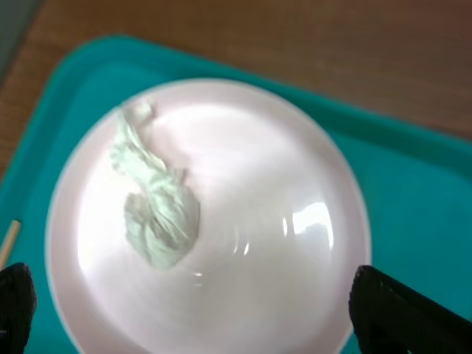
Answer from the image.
<question>Please estimate how far the round white plate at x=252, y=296 lies ahead of the gripper tips along its pointing axis.</question>
<answer>8.3 cm</answer>
<question>Is the closest approach of the TCP's axis to the round white plate within 4.4 cm?</question>
<answer>No</answer>
